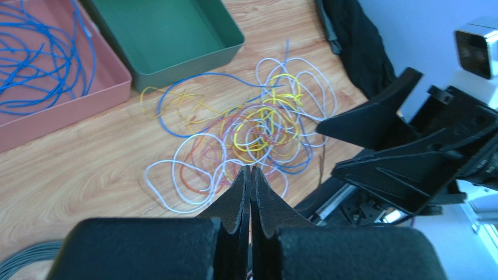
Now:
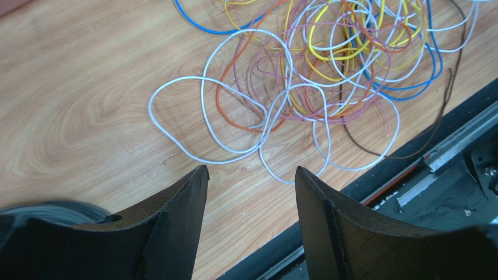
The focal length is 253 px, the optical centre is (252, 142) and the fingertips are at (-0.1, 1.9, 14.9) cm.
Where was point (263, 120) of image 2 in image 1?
[209, 185]
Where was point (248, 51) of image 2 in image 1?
[200, 146]
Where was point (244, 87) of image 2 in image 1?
[198, 166]
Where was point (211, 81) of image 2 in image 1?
[178, 162]
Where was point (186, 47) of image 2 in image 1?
[164, 144]
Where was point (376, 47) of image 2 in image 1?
[272, 144]
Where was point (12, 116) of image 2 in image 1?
[52, 183]
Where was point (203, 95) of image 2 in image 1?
[173, 170]
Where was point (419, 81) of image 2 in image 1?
[302, 163]
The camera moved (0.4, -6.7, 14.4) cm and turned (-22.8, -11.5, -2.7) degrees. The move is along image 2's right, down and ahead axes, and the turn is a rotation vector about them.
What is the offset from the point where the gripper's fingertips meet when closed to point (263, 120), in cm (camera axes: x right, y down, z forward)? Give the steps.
Same point in image 1: (209, 185)
Lens distortion: small
Without the rotation = (209, 185) rotated by (22.8, 11.5, 2.7) degrees = (261, 82)
Shift in y = 82 - 120 = -38 px
Pixels from centre = 82 - 142 = -60 px
Depth = (focal length × move down - pixels from centre × move ahead) / shift = (253 × (-6.7) - (-60) × 14.4) / (-38) = (-1695.1 - (-864)) / (-38) = -831.1 / (-38) = 21.9 cm
Right of the camera = (x - centre x) × depth / focal length = (263 - 252) × 21.9 / 253 = 1.0 cm
Down from the camera = (y - centre y) × depth / focal length = (120 - 142) × 21.9 / 253 = -1.9 cm
Offset = (right, down, depth) - fingertips = (1.0, -1.9, 21.9) - (-0.1, 1.9, 14.9) = (1.1, -3.8, 7.0) cm
Between the fingers? no
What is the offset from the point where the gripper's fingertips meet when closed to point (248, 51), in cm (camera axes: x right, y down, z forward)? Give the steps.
Same point in image 1: (200, 146)
Lens distortion: small
Without the rotation = (200, 146) rotated by (22.8, 11.5, 2.7) degrees = (253, 40)
Shift in y = 40 - 51 = -11 px
Pixels from centre = 40 - 142 = -102 px
Depth = (focal length × move down - pixels from centre × move ahead) / shift = (253 × (-6.7) - (-102) × 14.4) / (-11) = (-1695.1 - (-1468.8)) / (-11) = -226.3 / (-11) = 20.6 cm
Right of the camera = (x - centre x) × depth / focal length = (248 - 252) × 20.6 / 253 = -0.3 cm
Down from the camera = (y - centre y) × depth / focal length = (51 - 142) × 20.6 / 253 = -7.4 cm
Offset = (right, down, depth) - fingertips = (-0.3, -7.4, 20.6) - (-0.1, 1.9, 14.9) = (-0.2, -9.3, 5.7) cm
Between the fingers? no
